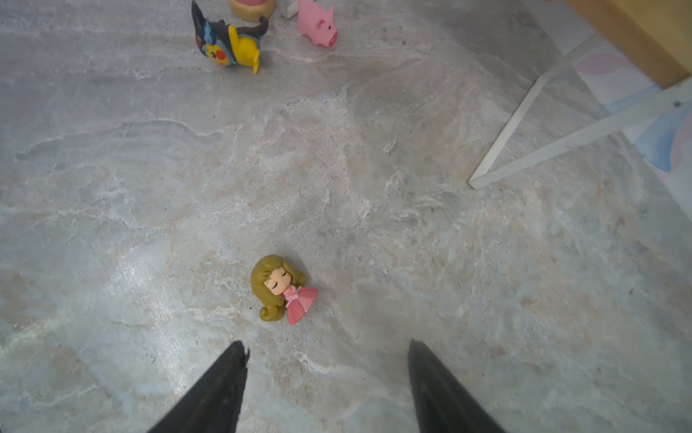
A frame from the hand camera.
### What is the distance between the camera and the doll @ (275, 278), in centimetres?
19.0 centimetres.

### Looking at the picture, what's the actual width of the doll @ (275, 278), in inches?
2.0 inches.

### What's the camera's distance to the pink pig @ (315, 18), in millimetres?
260 millimetres.

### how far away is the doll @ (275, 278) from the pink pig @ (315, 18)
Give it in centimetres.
25.5 centimetres.

